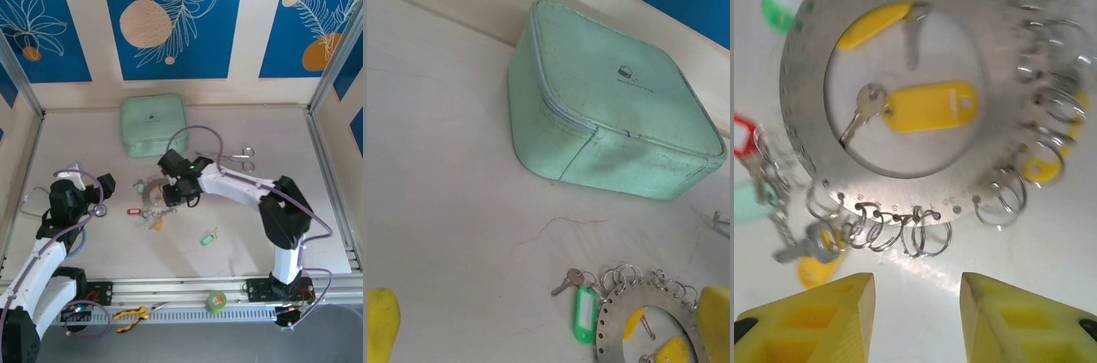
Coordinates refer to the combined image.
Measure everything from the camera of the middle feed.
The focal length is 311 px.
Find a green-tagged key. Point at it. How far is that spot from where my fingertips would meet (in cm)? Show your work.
Where the fingertips would meet: pixel (547, 303), depth ≈ 9.4 cm
Green-tagged key: pixel (583, 314), depth ≈ 26.7 cm
Forward = object depth - fingertip depth = 26.7 - 9.4 = 17.3 cm
Right of the fingertips ≈ 3.4 cm
Down from the fingertips ≈ 7.4 cm
Total distance = sqrt(forward^2 + right^2 + down^2) = sqrt(17.3^2 + 3.4^2 + 7.4^2) = 19.1 cm
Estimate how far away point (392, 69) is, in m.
0.34
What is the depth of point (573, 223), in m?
0.33
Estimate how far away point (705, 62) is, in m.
0.55
